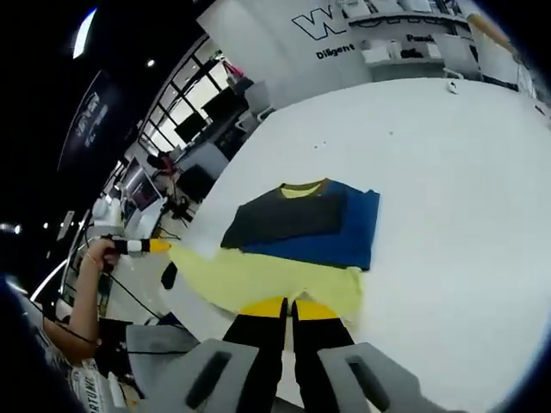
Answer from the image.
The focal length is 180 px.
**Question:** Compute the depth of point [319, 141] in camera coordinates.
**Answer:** 36.2 centimetres

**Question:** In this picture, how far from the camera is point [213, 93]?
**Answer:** 200.8 centimetres

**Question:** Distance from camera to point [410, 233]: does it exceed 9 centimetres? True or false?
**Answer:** true

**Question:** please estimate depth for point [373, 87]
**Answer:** 43.6 centimetres

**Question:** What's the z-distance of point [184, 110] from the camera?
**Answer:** 217.3 centimetres

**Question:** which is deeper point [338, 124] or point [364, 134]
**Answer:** point [338, 124]

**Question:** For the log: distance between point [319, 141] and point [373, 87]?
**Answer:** 34.8 centimetres

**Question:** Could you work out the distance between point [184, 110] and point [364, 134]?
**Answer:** 296.3 centimetres

